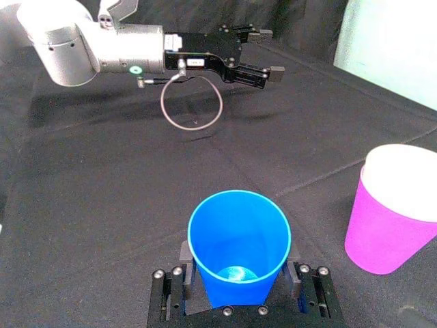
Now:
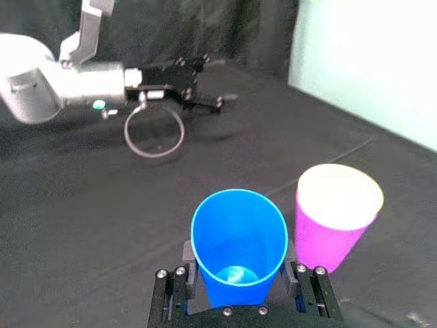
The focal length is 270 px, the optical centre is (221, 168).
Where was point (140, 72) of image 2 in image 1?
[180, 38]
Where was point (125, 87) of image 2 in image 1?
[165, 51]
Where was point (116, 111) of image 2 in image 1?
[153, 80]
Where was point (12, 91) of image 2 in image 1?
[49, 48]
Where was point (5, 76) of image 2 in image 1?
[44, 31]
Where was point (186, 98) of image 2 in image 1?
[228, 66]
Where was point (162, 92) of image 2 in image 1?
[202, 60]
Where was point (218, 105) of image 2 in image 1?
[264, 76]
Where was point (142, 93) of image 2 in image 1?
[181, 60]
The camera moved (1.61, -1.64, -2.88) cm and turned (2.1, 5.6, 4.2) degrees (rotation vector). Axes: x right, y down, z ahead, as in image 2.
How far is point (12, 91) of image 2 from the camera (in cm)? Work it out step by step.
Same point in image 1: (49, 48)
Lens distortion: small
With the camera's turn undone = (49, 48) rotated by (-2.1, -5.6, -4.2) degrees = (4, 66)
Shift in y = 66 − 91 = -25 px
Pixels from centre = 66 − 168 = -102 px
Depth = (focal length × move down − pixels from centre × move ahead) / shift = (270 × (-1.64) − (-102) × (-2.88)) / (-25) = (-442.8 − 293.76) / (-25) = -736.56 / (-25) = 29.5 cm
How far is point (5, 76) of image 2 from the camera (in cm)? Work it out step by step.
Same point in image 1: (44, 31)
Lens distortion: small
With the camera's turn undone = (44, 31) rotated by (-2.1, -5.6, -4.2) degrees = (-3, 49)
Shift in y = 49 − 76 = -27 px
Pixels from centre = 49 − 168 = -119 px
Depth = (focal length × move down − pixels from centre × move ahead) / shift = (270 × (-1.64) − (-119) × (-2.88)) / (-27) = (-442.8 − 342.72) / (-27) = -785.52 / (-27) = 29.1 cm
